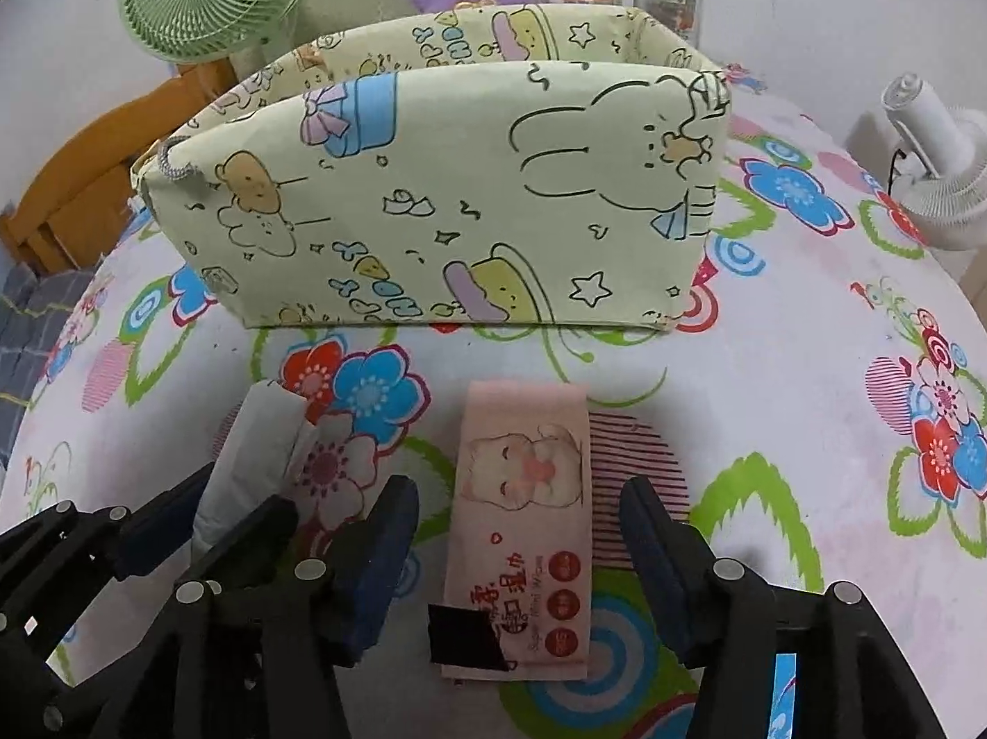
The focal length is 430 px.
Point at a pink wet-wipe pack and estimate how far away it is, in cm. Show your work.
Location: (521, 527)
Endpoints: (449, 529), (592, 533)
Size in pixels = sqrt((592 - 449)^2 + (533 - 529)^2) = 143 px
Actual size: about 4.2 cm
Depth = focal length * actual size / size in pixels = 430 * 4.2 / 143 = 12.6 cm
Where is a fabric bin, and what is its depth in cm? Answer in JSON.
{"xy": [452, 194], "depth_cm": 10.5}
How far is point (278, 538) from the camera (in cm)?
11.4
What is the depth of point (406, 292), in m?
0.140
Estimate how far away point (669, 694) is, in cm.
9.0
